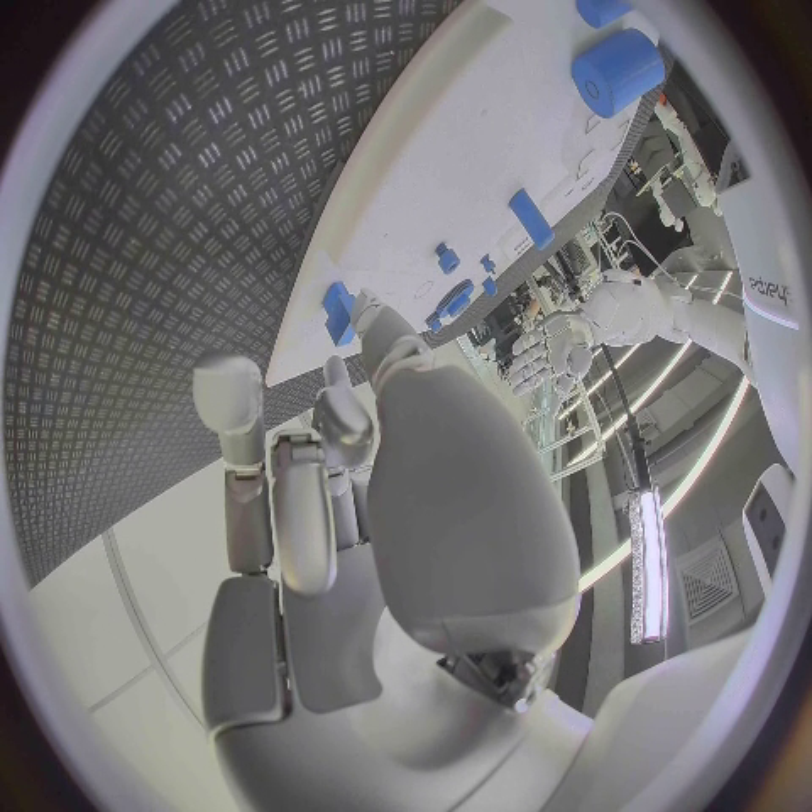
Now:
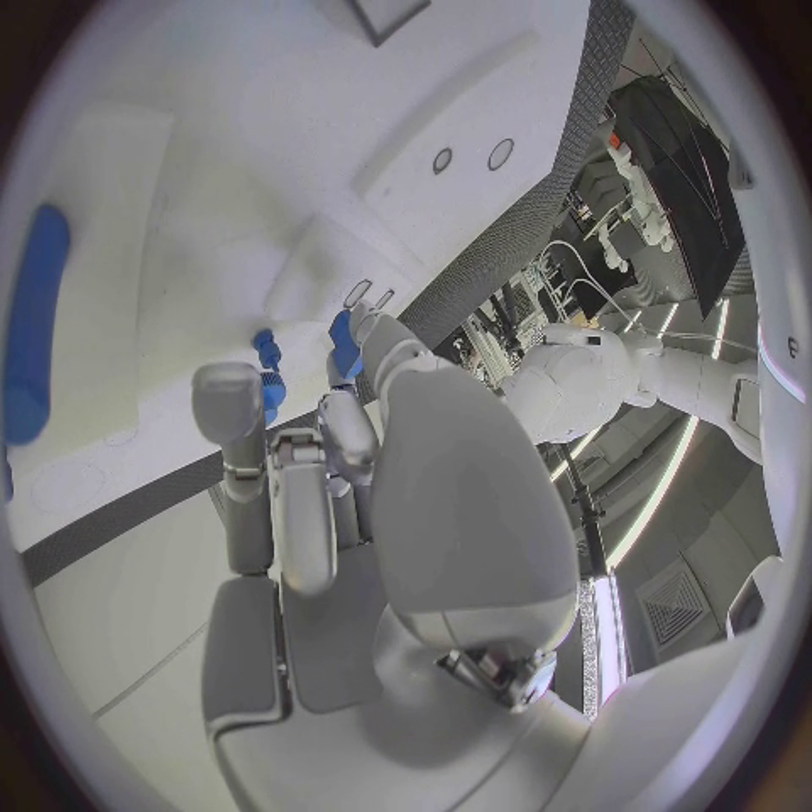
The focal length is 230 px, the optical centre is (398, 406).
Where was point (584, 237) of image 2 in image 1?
[637, 192]
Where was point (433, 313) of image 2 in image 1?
[527, 261]
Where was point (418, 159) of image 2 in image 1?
[562, 193]
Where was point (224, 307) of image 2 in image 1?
[491, 238]
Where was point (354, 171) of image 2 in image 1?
[544, 197]
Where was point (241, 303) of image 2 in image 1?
[494, 238]
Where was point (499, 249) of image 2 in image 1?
[573, 218]
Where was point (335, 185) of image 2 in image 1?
[538, 201]
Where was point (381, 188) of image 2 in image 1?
[549, 203]
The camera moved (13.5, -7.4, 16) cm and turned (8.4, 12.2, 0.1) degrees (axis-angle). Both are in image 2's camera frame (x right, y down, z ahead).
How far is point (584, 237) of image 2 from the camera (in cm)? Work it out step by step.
Same point in image 1: (637, 192)
Lens distortion: too large to triangulate
Depth by eye ≈ 197.5 cm
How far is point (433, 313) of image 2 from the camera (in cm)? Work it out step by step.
Same point in image 1: (527, 261)
Lens distortion: too large to triangulate
Depth by eye ≈ 37.1 cm
